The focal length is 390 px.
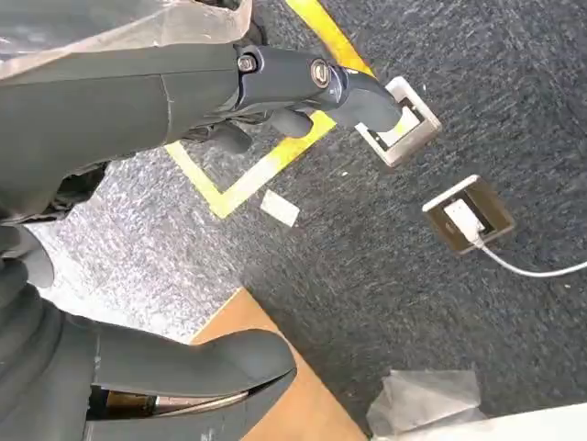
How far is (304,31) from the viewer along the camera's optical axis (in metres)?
0.676

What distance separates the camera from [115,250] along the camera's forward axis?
3.923 ft

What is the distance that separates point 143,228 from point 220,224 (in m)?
0.274

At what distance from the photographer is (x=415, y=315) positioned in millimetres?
829

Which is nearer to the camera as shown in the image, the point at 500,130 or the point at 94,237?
the point at 500,130

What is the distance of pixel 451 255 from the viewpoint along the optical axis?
0.738m

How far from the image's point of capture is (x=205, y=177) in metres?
0.916

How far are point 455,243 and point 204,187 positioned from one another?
1.852 feet

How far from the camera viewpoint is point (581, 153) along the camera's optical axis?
583 mm

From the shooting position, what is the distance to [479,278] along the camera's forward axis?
2.403 ft

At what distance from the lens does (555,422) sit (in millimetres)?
764

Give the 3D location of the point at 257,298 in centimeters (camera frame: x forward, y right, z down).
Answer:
(101.5, -9.4, 20.0)

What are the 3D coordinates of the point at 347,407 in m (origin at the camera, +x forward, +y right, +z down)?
(1.039, 0.142, 0.497)

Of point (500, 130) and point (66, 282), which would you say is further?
point (66, 282)

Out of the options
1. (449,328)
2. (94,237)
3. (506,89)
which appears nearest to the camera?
(506,89)

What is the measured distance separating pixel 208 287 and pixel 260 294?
16.7cm

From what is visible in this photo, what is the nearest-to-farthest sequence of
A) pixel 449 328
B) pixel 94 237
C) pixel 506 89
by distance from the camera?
pixel 506 89
pixel 449 328
pixel 94 237

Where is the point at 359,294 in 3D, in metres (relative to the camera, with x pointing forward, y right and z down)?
(0.867, 0.146, 0.163)

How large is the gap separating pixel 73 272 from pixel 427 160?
1.237 m

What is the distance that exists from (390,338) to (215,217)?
49.5 centimetres

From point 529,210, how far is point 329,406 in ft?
2.278

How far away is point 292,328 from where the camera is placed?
1.006m

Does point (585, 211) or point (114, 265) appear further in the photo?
point (114, 265)
